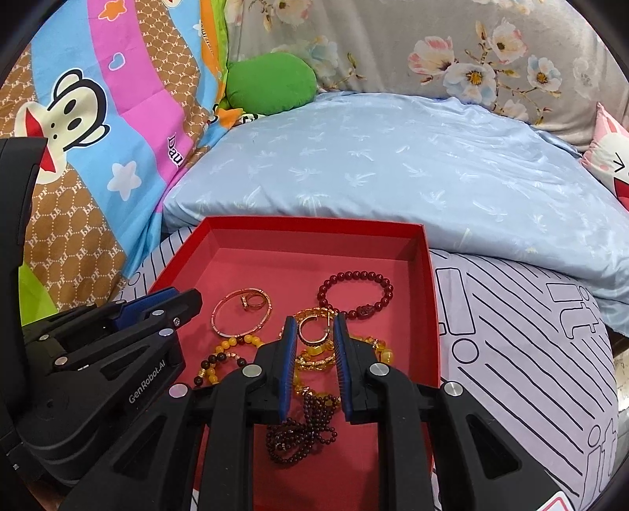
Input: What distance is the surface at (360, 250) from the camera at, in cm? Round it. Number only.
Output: 25
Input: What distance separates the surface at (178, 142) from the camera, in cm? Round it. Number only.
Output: 39
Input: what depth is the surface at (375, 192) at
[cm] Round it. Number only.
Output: 29
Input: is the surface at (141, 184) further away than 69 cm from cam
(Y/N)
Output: N
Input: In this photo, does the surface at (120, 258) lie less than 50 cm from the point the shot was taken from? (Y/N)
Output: Y
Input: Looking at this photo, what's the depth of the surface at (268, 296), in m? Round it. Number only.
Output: 0.23
